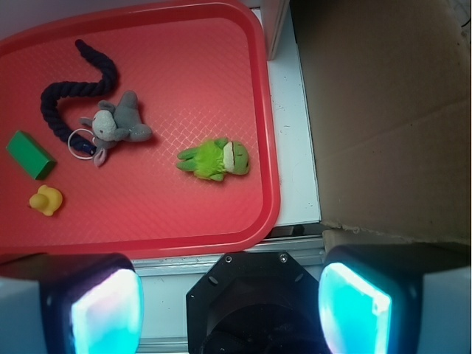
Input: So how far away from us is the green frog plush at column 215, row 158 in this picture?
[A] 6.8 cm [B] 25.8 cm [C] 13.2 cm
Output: [B] 25.8 cm
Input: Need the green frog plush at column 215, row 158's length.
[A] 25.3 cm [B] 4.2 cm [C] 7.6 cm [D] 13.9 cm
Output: [C] 7.6 cm
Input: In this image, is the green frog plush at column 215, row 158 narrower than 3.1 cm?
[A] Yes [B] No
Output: [B] No
